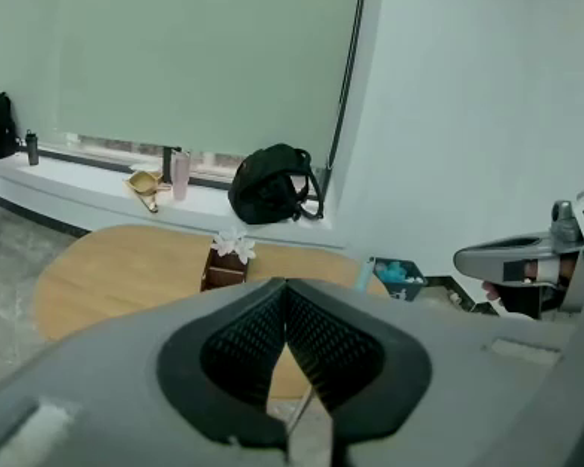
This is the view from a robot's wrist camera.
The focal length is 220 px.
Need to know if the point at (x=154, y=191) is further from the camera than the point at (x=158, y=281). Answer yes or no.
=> yes
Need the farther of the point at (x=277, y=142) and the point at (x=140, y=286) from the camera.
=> the point at (x=277, y=142)
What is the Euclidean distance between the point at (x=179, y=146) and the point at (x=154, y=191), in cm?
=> 27.0 centimetres
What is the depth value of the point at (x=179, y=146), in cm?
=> 96.4 centimetres
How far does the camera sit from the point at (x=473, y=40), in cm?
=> 64.1 centimetres
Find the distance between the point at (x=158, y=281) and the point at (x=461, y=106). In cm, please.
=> 138.7 centimetres
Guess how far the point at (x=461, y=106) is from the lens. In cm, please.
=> 81.4 centimetres
